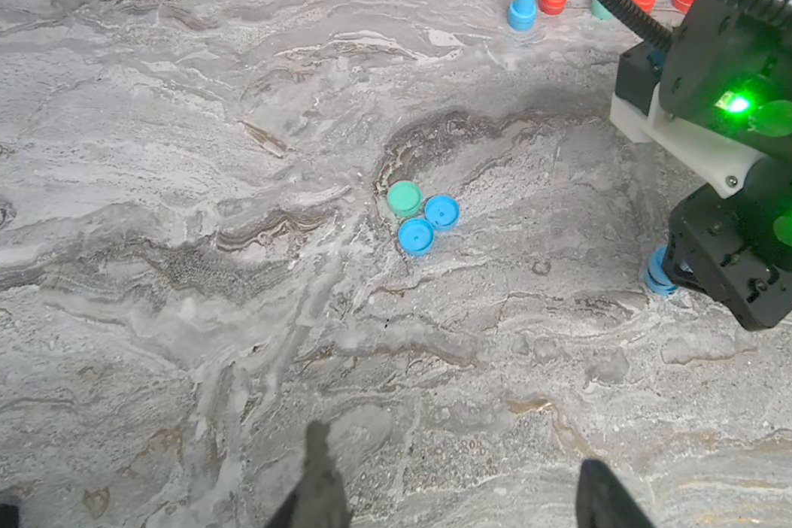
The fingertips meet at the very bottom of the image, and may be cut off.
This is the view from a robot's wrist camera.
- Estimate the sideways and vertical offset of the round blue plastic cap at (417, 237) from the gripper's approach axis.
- Left by 31 mm; down by 100 mm.
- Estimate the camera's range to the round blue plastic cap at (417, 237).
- 372 mm.
